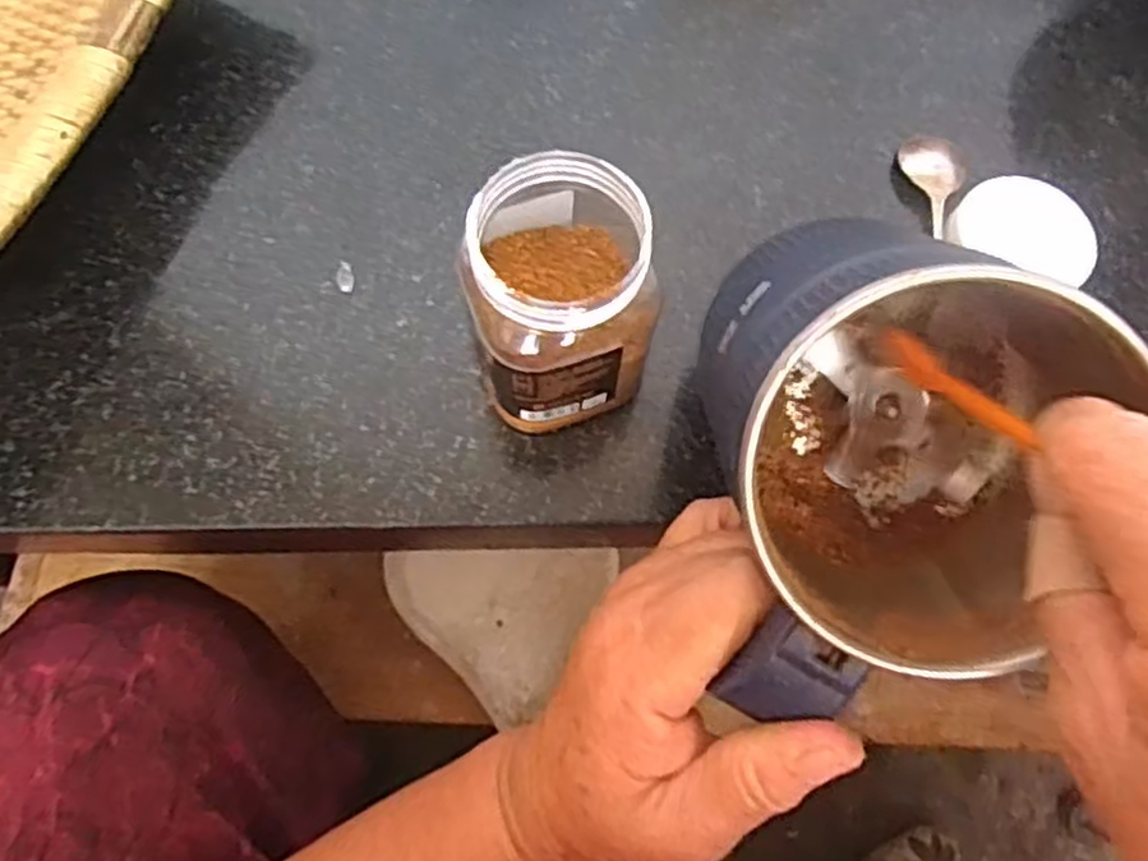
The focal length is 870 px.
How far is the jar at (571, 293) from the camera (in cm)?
34.0
